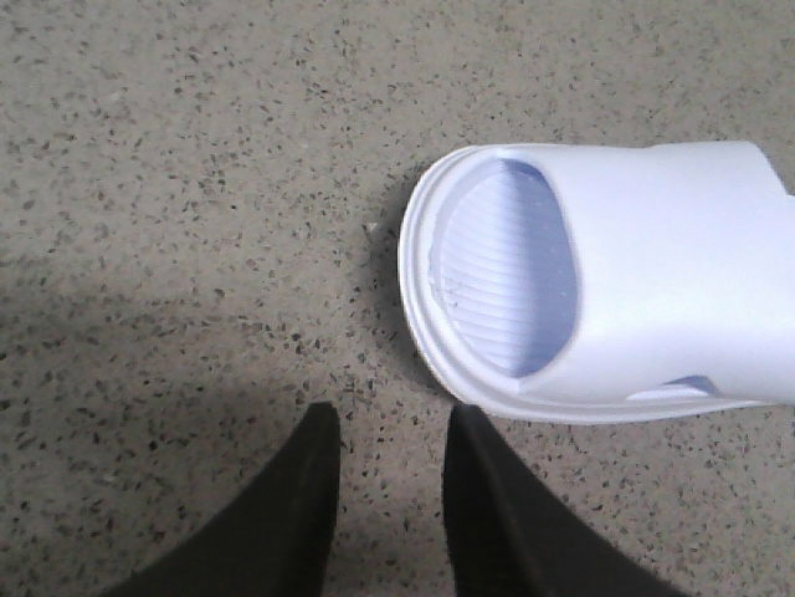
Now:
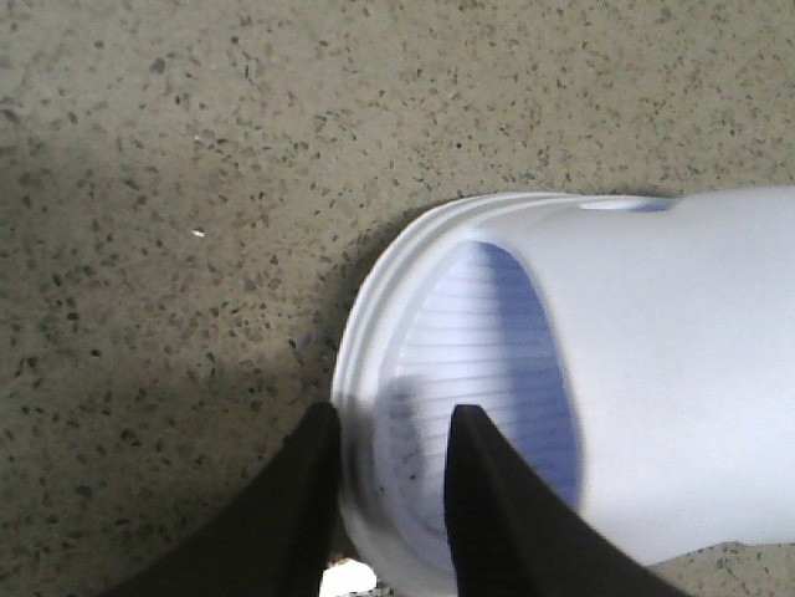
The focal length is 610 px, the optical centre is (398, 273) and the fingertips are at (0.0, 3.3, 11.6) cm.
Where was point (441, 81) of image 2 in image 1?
[480, 74]
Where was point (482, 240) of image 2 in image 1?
[509, 157]
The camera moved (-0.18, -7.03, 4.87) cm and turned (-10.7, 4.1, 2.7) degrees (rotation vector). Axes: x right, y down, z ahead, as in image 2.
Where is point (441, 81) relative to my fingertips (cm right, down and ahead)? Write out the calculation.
Match in image 1: (480, 74)
Lens distortion: small
With the camera's turn undone = (480, 74) rotated by (10.7, -4.1, -2.7) degrees = (428, -63)
Shift in y = -63 − 81 = -144 px
Pixels from centre = -63 − 273 = -336 px
Depth = (focal length × move down − pixels from centre × move ahead) ÷ shift = (610 × (-7.03) − (-336) × 4.87) ÷ (-144) = (-4288.3 − (-1636.32)) ÷ (-144) = -2651.98 ÷ (-144) = 18.4 cm
Right of the camera = (x − centre x) × depth ÷ focal length = (441 − 398) × 18.4 ÷ 610 = 1.3 cm
Down from the camera = (y − centre y) × depth ÷ focal length = (81 − 273) × 18.4 ÷ 610 = -5.8 cm
Offset = (right, down, depth) − fingertips = (1.3, -5.8, 18.4) − (0.0, 3.3, 11.6) = (1.3, -9.1, 6.8) cm
Is that point where the fingertips would close? no
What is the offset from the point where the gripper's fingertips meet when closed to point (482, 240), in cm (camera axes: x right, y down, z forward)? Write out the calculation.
Match in image 1: (509, 157)
Lens distortion: small
With the camera's turn undone = (509, 157) rotated by (10.7, -4.1, -2.7) degrees = (461, 31)
Shift in y = 31 − 240 = -209 px
Pixels from centre = 31 − 273 = -242 px
Depth = (focal length × move down − pixels from centre × move ahead) ÷ shift = (610 × (-7.03) − (-242) × 4.87) ÷ (-209) = (-4288.3 − (-1178.54)) ÷ (-209) = -3109.76 ÷ (-209) = 14.9 cm
Right of the camera = (x − centre x) × depth ÷ focal length = (482 − 398) × 14.9 ÷ 610 = 2.1 cm
Down from the camera = (y − centre y) × depth ÷ focal length = (240 − 273) × 14.9 ÷ 610 = -0.8 cm
Offset = (right, down, depth) − fingertips = (2.1, -0.8, 14.9) − (0.0, 3.3, 11.6) = (2.1, -4.1, 3.3) cm
Is that point where the fingertips would close? no
